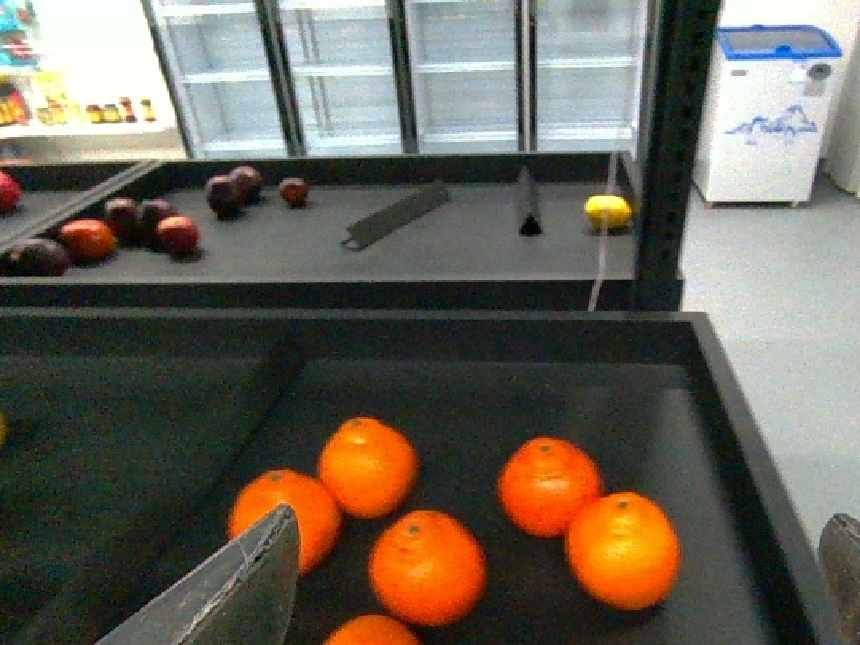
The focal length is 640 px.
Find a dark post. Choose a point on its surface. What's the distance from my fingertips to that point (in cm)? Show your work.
Where the fingertips would meet: pixel (556, 532), depth ≈ 10.0 cm
Dark post: pixel (674, 144), depth ≈ 70.8 cm
Ahead = object depth - fingertip depth = 70.8 - 10.0 = 60.8 cm
Right of the fingertips ≈ 18.0 cm
Down from the fingertips ≈ -29.8 cm
Straight-line distance = sqrt(ahead^2 + right^2 + down^2) = sqrt(60.8^2 + 18.0^2 + (-29.8)^2) = 70.1 cm
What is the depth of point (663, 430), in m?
0.73
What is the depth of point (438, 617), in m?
0.48
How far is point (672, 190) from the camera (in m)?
0.74
